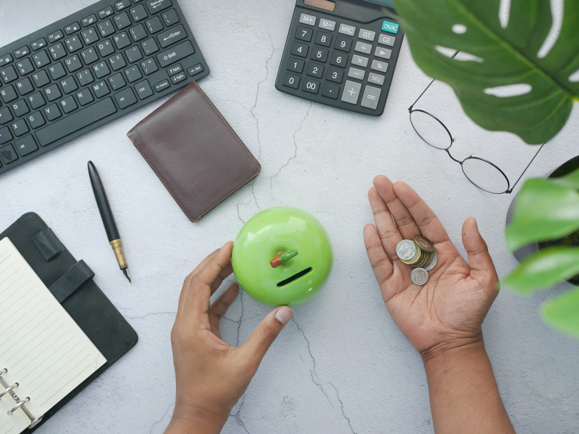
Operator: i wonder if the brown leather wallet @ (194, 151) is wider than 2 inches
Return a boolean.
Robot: True
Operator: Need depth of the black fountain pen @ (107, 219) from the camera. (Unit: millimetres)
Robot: I'd estimate 534 millimetres.
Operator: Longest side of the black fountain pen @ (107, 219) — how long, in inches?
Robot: Around 5.3 inches, longest side.
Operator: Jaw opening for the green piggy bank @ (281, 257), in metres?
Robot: Something like 0.091 metres.
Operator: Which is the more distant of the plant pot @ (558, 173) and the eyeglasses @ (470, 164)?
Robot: The eyeglasses is further.
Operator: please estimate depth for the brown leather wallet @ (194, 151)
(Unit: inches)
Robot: Its depth is about 20.6 inches.
